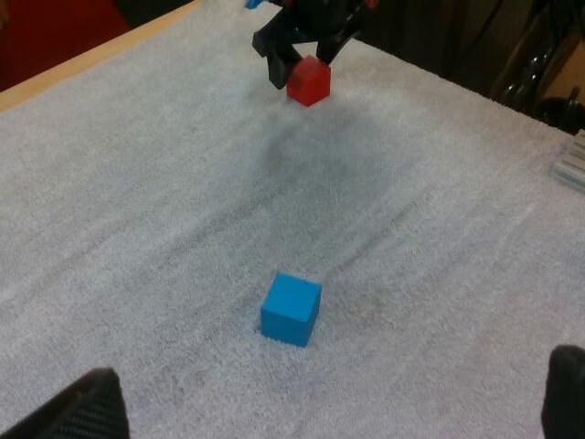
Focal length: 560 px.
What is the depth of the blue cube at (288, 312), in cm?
43.8
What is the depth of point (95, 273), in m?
0.47
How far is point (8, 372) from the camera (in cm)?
41.5
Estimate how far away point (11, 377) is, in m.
0.41
